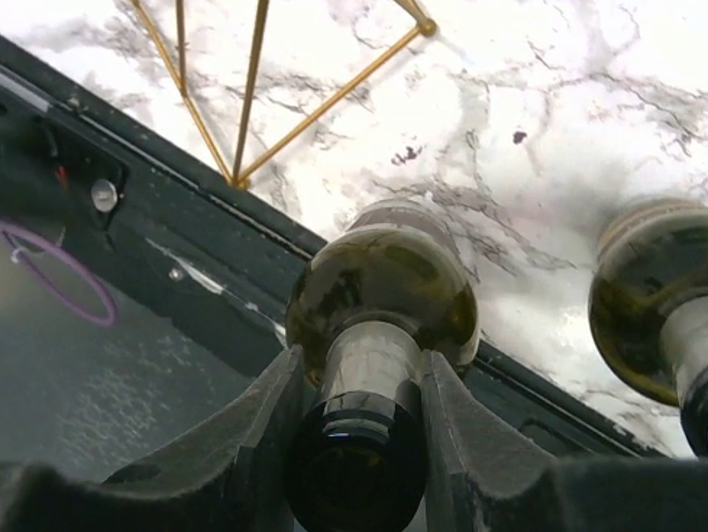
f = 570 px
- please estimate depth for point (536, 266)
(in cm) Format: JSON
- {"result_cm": 40}
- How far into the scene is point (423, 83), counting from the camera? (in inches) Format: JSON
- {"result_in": 16}
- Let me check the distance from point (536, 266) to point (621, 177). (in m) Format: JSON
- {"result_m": 0.08}
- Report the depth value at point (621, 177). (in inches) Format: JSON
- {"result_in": 14}
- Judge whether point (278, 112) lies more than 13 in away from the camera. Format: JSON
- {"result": true}
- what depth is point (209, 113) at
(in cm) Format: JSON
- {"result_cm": 49}
